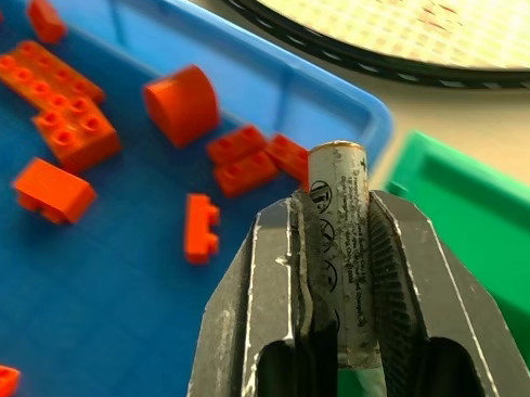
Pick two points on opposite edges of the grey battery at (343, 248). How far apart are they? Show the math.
True size ≈ 4.8 cm
Endpoints: (336, 141), (351, 368)
Size in the image = sqrt((351 - 336)^2 + (368 - 141)^2) = 227 px
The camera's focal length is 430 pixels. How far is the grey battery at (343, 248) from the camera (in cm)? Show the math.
Depth = focal length * true size / size in the image = 430 * 4.8 / 227 = 9.1 cm
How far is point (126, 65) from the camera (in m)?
0.265
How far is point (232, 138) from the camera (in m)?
0.235
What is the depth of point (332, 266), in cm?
8.8
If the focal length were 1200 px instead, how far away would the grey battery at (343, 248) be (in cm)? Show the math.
Depth = focal length * true size / size in the image = 1200 * 4.8 / 227 = 25.4 cm
